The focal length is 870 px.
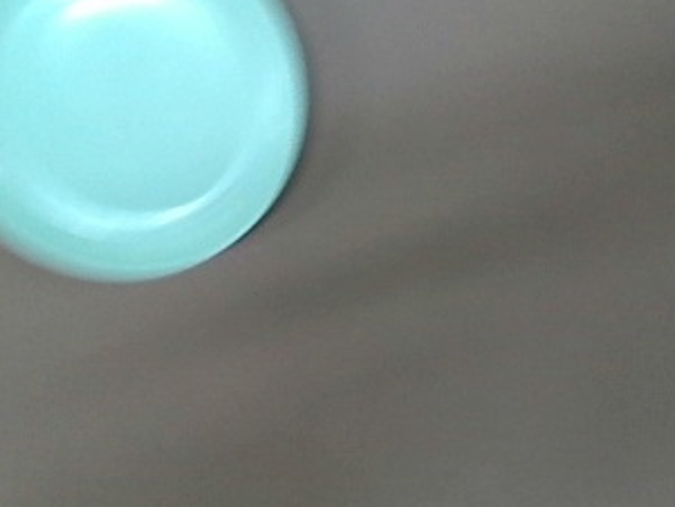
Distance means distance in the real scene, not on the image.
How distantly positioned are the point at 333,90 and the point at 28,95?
168 mm

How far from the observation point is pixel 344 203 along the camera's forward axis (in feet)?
1.693

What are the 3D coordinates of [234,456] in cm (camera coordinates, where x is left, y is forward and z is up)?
(6.6, 56.6, -13.0)

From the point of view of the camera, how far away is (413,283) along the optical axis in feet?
1.749

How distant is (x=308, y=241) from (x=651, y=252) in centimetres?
21.3

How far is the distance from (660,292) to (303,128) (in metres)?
0.247

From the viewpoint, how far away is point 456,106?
0.500 metres

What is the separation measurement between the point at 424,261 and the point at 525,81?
12.2 centimetres

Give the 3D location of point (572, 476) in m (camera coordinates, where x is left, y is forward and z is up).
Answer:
(-0.159, 0.579, -0.150)

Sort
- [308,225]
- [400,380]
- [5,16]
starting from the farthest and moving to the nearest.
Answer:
[400,380] > [308,225] > [5,16]

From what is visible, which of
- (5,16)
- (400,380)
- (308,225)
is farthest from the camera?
(400,380)

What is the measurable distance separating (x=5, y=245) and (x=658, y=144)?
39.1cm

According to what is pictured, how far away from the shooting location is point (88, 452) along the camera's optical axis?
0.561 metres

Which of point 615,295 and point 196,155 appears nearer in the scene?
point 196,155

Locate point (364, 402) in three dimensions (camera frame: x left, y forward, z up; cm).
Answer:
(-1.8, 55.7, -9.5)

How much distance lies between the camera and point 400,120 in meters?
0.502

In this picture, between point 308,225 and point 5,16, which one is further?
point 308,225

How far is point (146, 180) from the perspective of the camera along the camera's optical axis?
0.501 meters

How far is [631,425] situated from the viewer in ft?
1.866

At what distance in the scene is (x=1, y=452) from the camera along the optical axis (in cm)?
55.9

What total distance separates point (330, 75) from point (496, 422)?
248 millimetres

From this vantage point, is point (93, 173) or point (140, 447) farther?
point (140, 447)

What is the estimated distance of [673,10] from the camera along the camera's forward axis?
0.486 m
